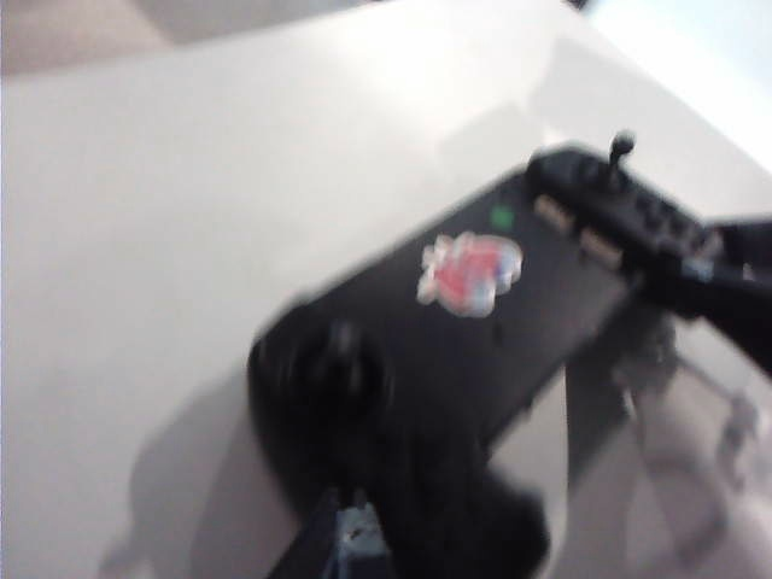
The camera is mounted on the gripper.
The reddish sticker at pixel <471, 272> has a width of 1.6 inches.
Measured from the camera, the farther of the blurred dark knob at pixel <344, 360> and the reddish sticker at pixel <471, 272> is the reddish sticker.
